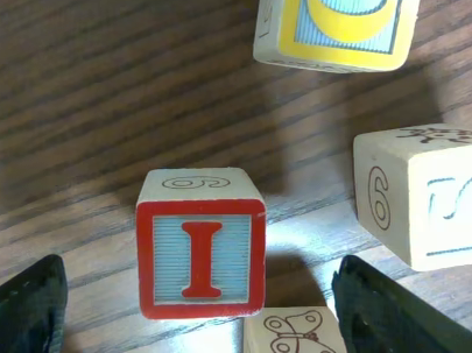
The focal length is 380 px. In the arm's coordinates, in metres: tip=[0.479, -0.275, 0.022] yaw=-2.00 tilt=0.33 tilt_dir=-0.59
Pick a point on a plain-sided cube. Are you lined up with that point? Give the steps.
Plain-sided cube: pixel (444, 176)
Going straight down, the gripper lands at: (193, 277)
Error right in the picture ≈ 0.058 m
Error up in the picture ≈ 0.028 m
Picture right, in the arm's axes = (cos(yaw), sin(yaw)) = (cos(-2.00), sin(-2.00)) = (-0.416, -0.909)
Picture up, in the arm's axes = (-sin(yaw), cos(yaw)) = (0.909, -0.416)
Move = error right × picture right + error up × picture up = 0.058 × (-0.416, -0.909) + 0.028 × (0.909, -0.416) = (0.001, -0.064) m
New position = tip + move = (0.479, -0.275) + (0.001, -0.064) = (0.480, -0.339) m
Distance to move = √(0.001² + (-0.064)²) = 0.064 m
Lined up (within 0.02 m)? 0.064 ≥ 0.02, so no
